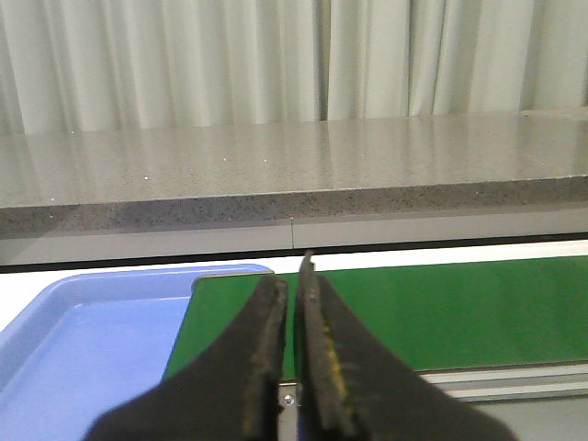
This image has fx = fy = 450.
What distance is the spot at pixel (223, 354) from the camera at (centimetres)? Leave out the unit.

7.8

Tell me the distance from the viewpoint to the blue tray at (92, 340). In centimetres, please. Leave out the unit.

46.5

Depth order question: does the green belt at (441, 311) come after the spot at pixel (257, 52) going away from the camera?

Nope.

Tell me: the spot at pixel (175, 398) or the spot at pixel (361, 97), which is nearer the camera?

spot at pixel (175, 398)

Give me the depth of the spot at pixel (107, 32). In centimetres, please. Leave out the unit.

108.2

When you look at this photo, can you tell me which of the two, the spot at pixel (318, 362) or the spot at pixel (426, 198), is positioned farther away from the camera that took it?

spot at pixel (426, 198)

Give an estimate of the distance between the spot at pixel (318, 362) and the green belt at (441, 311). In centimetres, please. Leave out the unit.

31.6

